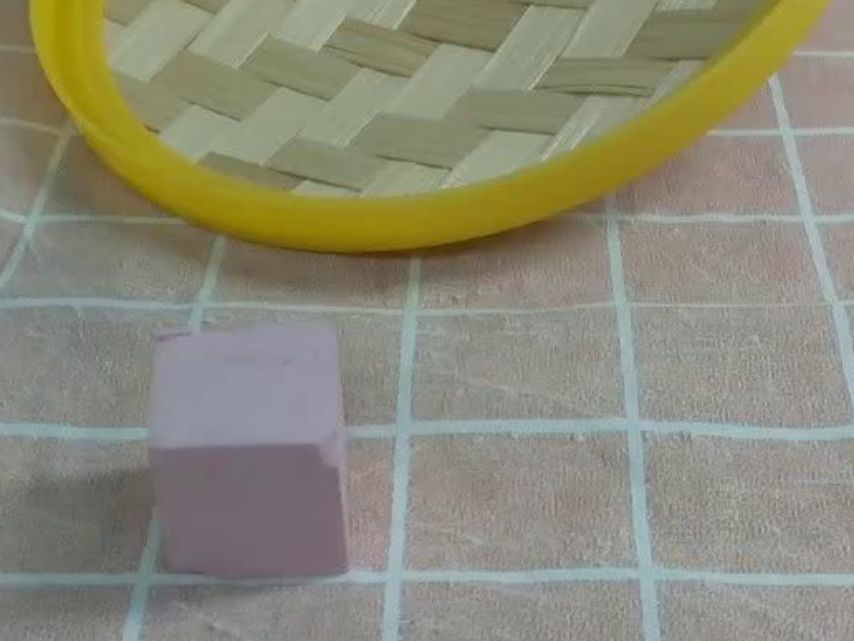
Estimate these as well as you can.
[INFO] the pink-purple cube @ 252,453 aperture needed: 3.5 cm
[INFO] depth at the pink-purple cube @ 252,453: 26.8 cm
